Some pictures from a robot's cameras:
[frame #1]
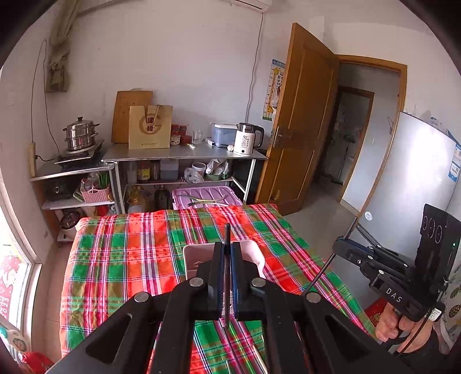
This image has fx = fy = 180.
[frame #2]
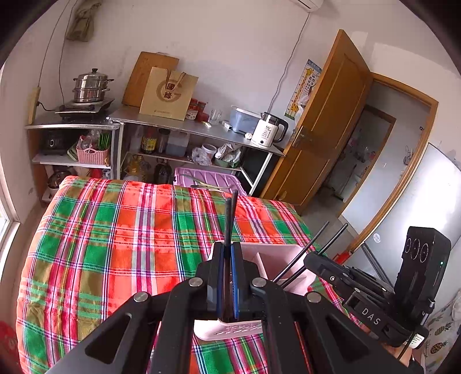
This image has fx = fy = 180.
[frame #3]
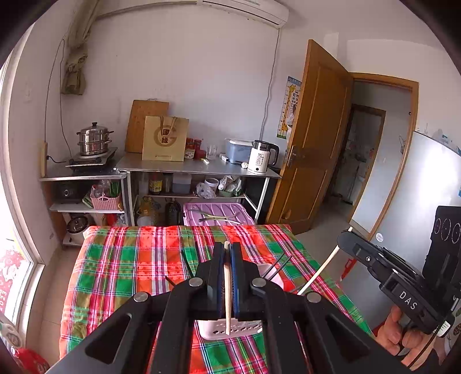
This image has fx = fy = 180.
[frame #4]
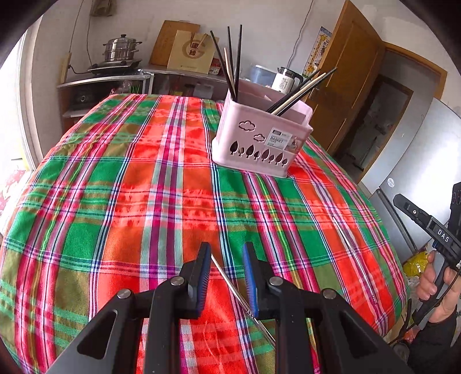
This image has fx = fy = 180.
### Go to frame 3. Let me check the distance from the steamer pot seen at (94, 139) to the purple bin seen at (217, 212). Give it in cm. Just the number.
113.1

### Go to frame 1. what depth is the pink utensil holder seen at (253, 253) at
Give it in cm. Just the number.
35.7

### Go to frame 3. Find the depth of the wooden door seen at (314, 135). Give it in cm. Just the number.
133.4

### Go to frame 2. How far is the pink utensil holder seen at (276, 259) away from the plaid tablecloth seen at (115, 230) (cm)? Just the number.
31.0

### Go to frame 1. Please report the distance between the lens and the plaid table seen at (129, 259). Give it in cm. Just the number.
41.2

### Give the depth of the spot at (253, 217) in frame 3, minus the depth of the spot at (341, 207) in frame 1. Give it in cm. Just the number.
-100.5

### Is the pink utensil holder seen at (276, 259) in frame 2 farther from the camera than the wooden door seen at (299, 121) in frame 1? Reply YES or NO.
NO

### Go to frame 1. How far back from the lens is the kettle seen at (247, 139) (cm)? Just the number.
122.9

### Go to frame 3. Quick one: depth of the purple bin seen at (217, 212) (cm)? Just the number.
147.7

